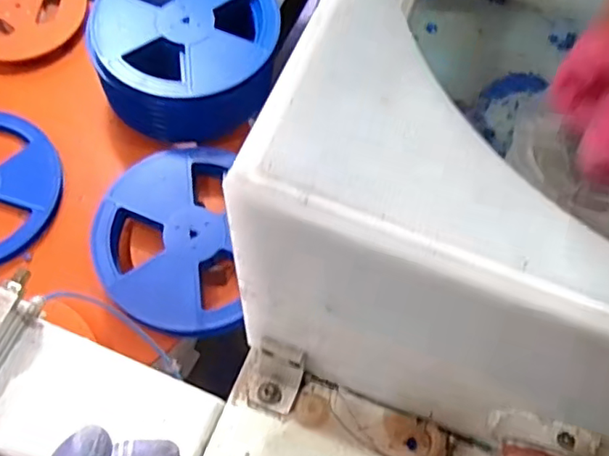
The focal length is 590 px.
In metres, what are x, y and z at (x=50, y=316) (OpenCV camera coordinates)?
(-0.387, 0.136, 0.866)

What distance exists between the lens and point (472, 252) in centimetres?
23.8

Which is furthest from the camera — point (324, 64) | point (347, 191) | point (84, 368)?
point (84, 368)

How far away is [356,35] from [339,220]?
9.2 centimetres

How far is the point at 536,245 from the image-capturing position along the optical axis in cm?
23.9

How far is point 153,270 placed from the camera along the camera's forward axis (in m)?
0.915

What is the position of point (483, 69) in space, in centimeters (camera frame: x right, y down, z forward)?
(17.6, -15.5, 60.1)

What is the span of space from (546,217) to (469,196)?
0.032 m

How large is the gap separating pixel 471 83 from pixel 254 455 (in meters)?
0.407

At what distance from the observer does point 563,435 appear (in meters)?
0.335

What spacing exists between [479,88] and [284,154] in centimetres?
39.7

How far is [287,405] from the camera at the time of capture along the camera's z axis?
17.81 inches

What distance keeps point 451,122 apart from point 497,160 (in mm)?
26

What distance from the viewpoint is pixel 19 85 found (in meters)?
1.161

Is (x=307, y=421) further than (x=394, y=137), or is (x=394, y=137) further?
(x=307, y=421)

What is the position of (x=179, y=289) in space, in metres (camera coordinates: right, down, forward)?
(-0.195, 0.098, 0.898)

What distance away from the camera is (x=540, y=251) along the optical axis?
0.238m

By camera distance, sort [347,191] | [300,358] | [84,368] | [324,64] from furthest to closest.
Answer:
[84,368] > [300,358] > [324,64] > [347,191]

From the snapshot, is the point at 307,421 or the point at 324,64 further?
the point at 307,421

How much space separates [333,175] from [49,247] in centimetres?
89.6

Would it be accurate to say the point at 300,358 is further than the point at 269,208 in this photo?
Yes

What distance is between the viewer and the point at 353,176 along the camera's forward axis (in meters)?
0.248

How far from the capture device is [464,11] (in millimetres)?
635
